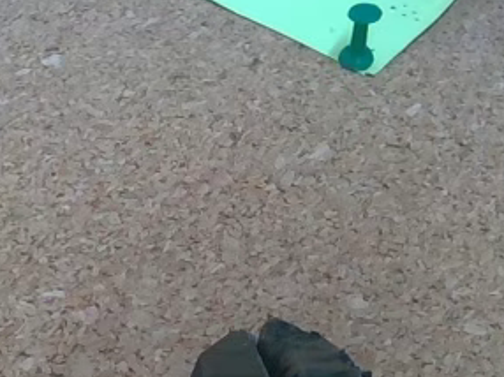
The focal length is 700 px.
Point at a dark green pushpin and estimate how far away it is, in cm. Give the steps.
Position in the image: (356, 59)
Endpoints: (354, 69), (365, 4)
Span in the image = √((365 − 354)² + (69 − 4)²) = 66 px
Real span ≈ 1.5 cm
Distance from the camera = focal length × real span ÷ span in the image = 700 × 1.5 ÷ 66 = 15.9 cm
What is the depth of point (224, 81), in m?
0.15
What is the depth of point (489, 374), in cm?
10.7
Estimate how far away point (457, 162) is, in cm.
13.6
